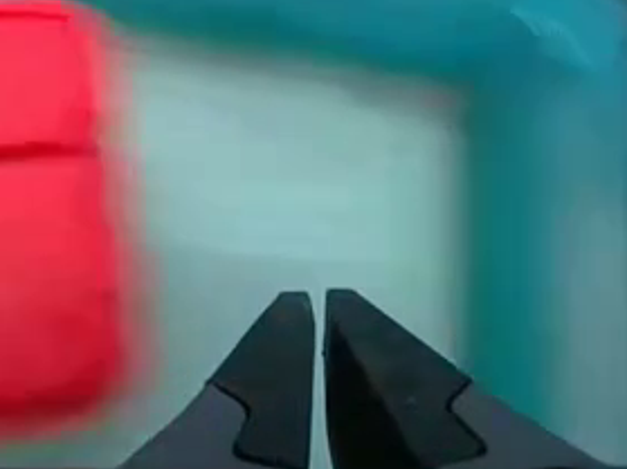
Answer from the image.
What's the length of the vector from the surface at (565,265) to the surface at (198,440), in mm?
157
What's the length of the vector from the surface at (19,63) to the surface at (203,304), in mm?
97
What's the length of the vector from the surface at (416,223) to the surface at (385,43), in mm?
52
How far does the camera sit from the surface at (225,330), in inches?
7.7
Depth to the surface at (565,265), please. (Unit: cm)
20.0
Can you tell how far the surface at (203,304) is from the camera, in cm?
19.4
